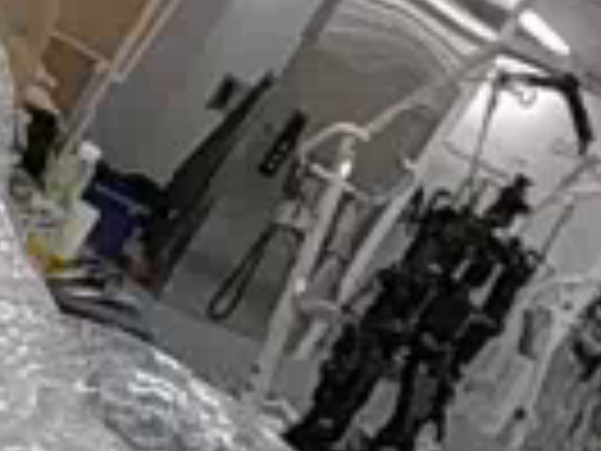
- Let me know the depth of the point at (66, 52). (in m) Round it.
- Looking through the camera, the point at (66, 52) is about 3.8 meters away.
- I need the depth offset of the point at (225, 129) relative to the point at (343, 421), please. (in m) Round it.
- Along the optical axis, the point at (225, 129) is offset behind the point at (343, 421) by 1.9 meters.
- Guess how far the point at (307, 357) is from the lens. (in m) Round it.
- The point at (307, 357) lies at roughly 4.6 meters from the camera.
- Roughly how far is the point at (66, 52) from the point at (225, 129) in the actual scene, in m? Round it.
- The point at (225, 129) lies at a distance from the point at (66, 52) of about 1.4 meters.
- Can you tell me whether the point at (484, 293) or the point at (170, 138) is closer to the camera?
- Measured from the camera, the closer of the point at (484, 293) and the point at (170, 138) is the point at (484, 293).
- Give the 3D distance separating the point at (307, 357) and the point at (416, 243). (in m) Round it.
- From the point at (307, 357) to the point at (416, 243) it is 1.6 meters.
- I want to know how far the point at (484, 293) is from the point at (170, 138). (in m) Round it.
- Measured in 3D, the distance from the point at (484, 293) to the point at (170, 138) is 2.6 meters.
